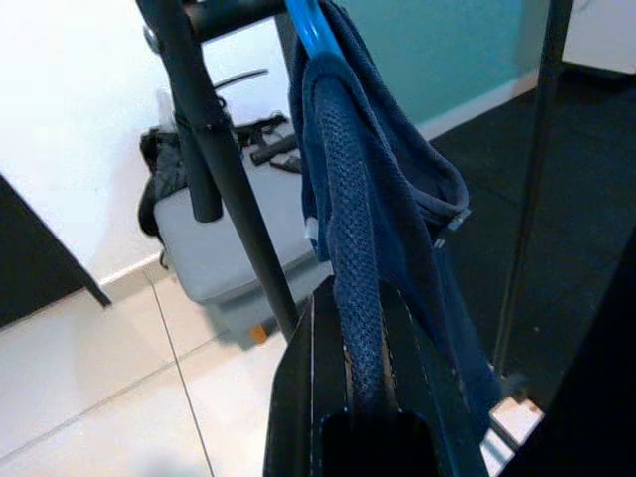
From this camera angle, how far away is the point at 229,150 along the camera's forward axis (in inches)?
7.71

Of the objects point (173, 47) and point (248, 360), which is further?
point (248, 360)

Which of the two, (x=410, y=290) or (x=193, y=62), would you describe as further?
(x=193, y=62)

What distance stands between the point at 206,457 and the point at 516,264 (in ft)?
2.443

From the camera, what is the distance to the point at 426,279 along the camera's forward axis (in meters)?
0.117

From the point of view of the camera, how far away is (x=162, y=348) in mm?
1105

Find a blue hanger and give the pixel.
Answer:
(313, 25)

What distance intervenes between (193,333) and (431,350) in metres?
1.140

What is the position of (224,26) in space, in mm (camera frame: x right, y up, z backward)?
(-39, 86, -167)

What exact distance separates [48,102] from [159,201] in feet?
1.072

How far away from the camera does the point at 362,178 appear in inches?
3.13

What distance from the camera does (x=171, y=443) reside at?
2.964 ft

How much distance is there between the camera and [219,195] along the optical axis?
0.720ft

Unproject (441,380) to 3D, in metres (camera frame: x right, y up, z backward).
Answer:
(0.021, -0.025, -0.068)

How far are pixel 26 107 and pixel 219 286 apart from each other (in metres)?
0.625

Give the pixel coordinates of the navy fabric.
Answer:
[348, 249]

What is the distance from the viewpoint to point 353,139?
0.082 metres

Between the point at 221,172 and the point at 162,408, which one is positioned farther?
the point at 162,408

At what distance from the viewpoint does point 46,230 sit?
1076 mm
